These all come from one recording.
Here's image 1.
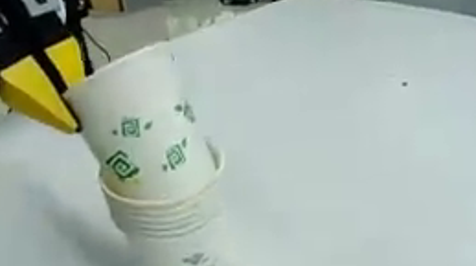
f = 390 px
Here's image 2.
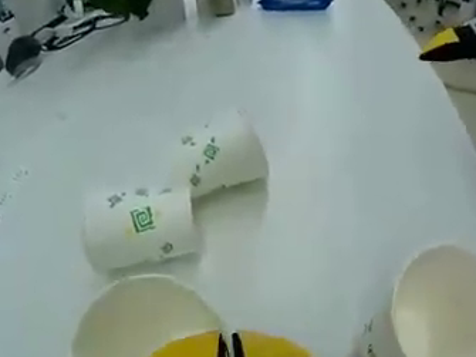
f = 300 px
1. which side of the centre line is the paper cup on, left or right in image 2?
left
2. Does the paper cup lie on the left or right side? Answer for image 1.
left
